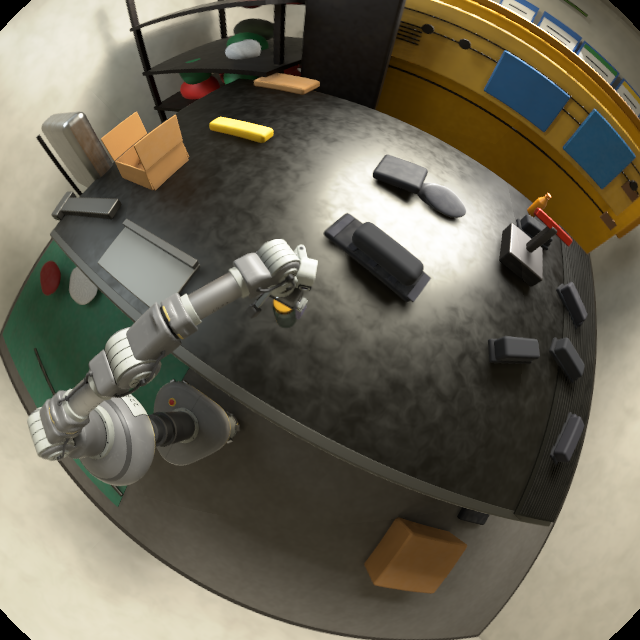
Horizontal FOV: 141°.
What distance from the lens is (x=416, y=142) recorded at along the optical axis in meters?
1.22

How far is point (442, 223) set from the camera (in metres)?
1.02

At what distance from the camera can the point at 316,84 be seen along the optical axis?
1.31m

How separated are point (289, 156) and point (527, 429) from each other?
1.62 meters

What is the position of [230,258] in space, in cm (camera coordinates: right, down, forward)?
(-31.9, -21.9, 87.1)

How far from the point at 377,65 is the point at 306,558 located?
342.9 centimetres

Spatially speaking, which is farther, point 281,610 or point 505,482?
point 281,610

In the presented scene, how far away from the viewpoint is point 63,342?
4.767 ft

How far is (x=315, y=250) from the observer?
908 millimetres

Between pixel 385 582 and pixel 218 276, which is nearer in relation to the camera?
pixel 218 276

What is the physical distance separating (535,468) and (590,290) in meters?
1.26

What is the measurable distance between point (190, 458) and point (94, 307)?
1.50m

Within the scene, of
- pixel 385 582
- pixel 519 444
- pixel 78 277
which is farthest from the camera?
pixel 78 277

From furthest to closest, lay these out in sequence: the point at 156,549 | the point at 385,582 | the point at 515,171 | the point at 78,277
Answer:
the point at 515,171, the point at 78,277, the point at 156,549, the point at 385,582

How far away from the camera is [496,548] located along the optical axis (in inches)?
48.84

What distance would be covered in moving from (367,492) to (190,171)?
2.09 meters

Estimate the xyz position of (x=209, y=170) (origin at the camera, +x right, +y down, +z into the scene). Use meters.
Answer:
(-0.519, -0.702, 1.005)

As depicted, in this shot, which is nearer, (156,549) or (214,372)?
(214,372)

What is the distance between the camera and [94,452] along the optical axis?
1.466 ft

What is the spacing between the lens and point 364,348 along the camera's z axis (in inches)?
32.10

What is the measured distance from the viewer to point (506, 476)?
704 millimetres

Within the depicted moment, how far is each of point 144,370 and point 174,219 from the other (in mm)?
792

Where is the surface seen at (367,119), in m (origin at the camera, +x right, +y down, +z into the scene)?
(0.292, -1.232, 1.246)
